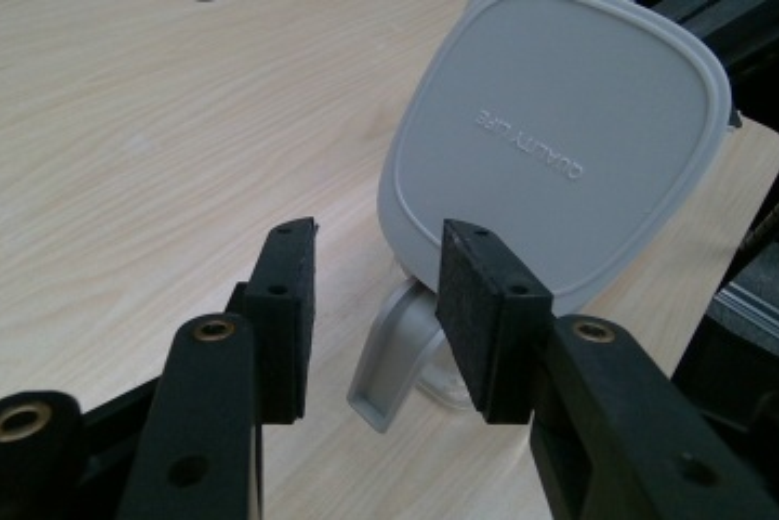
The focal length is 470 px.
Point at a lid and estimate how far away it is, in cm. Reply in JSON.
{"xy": [563, 128], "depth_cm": 14.6}
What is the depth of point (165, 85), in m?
0.370
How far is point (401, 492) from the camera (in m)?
0.204
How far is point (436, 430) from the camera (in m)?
0.222
